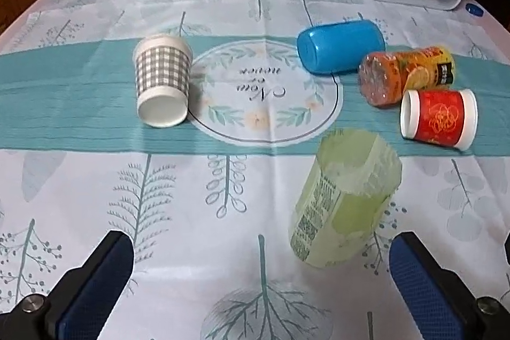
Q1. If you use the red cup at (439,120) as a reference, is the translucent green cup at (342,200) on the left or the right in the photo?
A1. left

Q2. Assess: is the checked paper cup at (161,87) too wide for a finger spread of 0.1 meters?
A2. no

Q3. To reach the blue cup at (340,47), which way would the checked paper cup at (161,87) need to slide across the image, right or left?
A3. right

